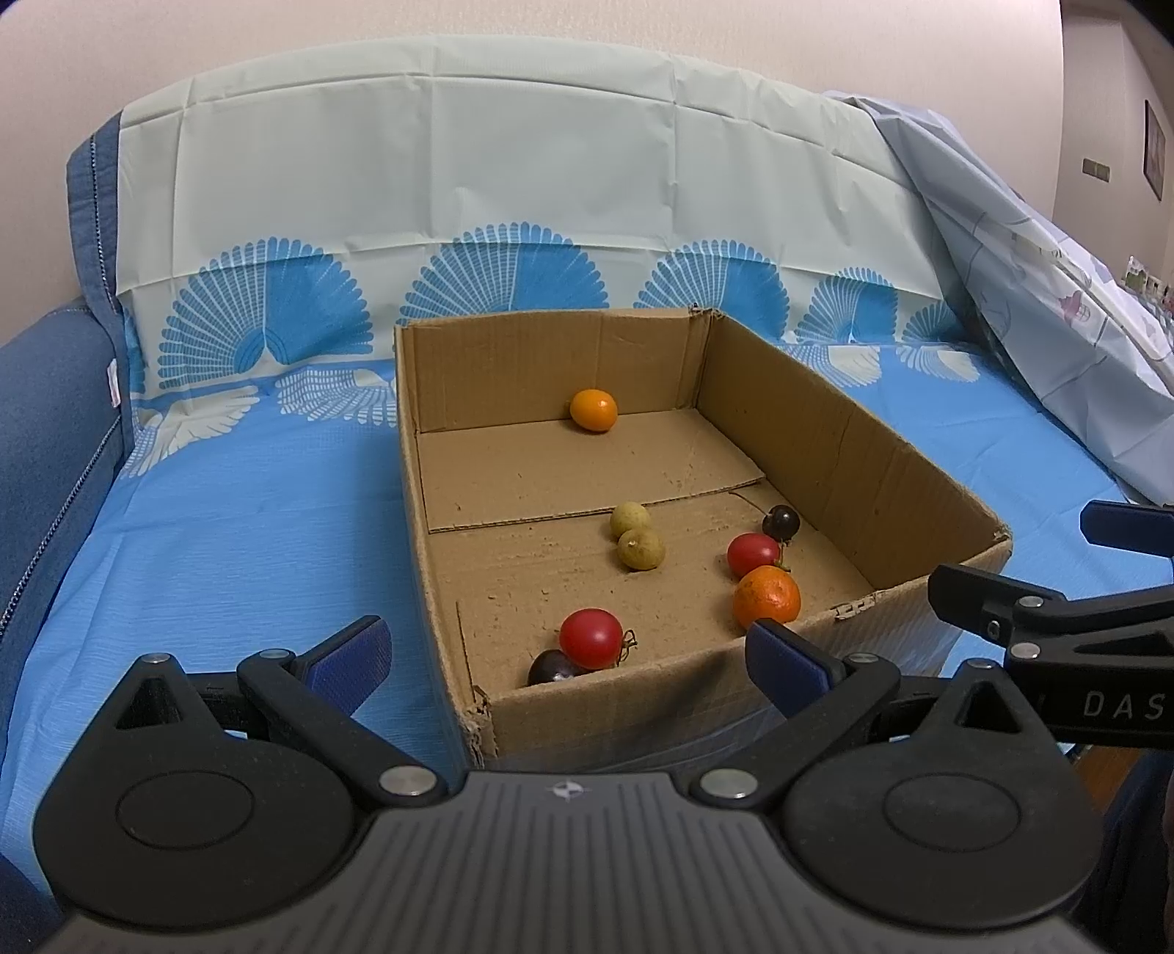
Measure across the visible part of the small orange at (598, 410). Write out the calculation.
Real span ~ 4.3 cm
Edges: (570, 402), (617, 417)
Apparent span = sqrt((617 - 570)**2 + (417 - 402)**2) = 49 px
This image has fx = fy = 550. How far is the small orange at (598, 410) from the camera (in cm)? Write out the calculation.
Distance from the camera = focal length * real span / apparent span = 550 * 4.3 / 49 = 48.3 cm
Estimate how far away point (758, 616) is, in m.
0.28
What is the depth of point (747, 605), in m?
0.29
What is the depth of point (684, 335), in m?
0.47
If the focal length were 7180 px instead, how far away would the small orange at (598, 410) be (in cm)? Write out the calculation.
Distance from the camera = focal length * real span / apparent span = 7180 * 4.3 / 49 = 630.1 cm
